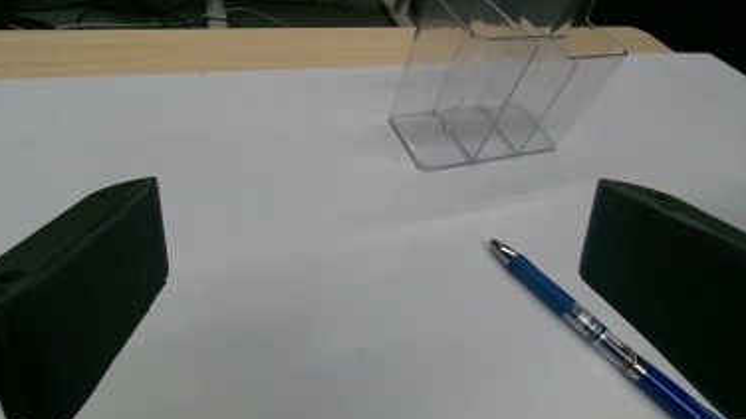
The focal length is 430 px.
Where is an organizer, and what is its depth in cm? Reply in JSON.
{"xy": [504, 80], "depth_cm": 25.1}
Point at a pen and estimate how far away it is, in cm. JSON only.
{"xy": [600, 336], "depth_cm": 22.7}
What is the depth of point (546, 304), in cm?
24.2
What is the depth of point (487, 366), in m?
0.213
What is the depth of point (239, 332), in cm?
20.4
